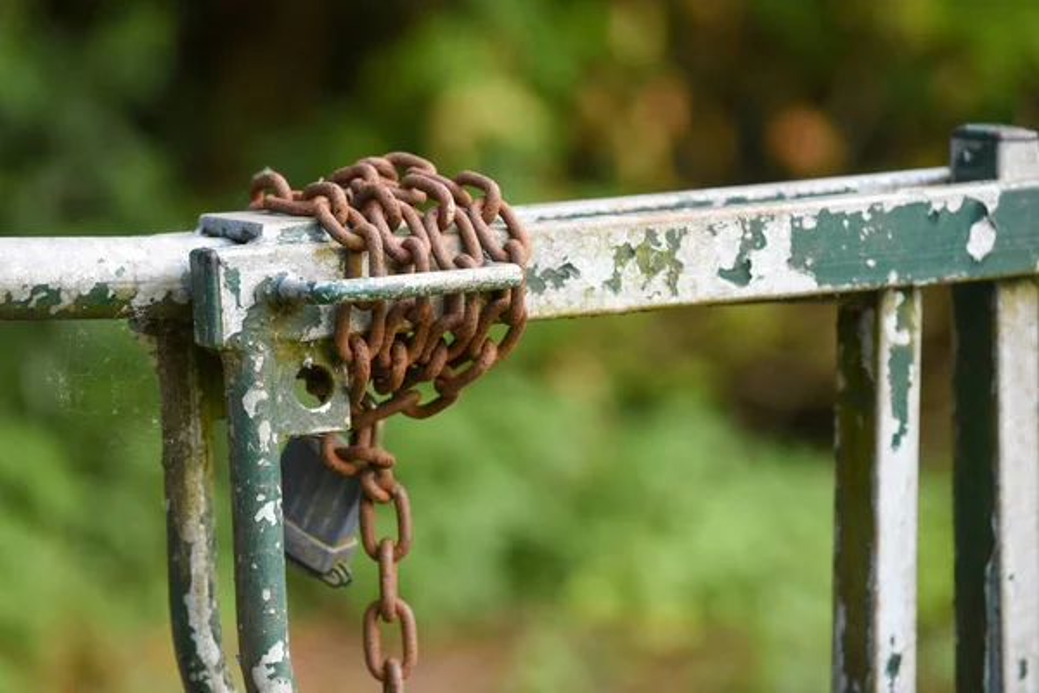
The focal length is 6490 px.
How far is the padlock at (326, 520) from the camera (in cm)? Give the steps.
Edges: (319, 438), (319, 579)
True size ~ 6.7 cm
Size in pixels = 579 - 438 = 141 px
Depth = focal length * true size / size in pixels = 6490 * 6.7 / 141 = 308.4 cm
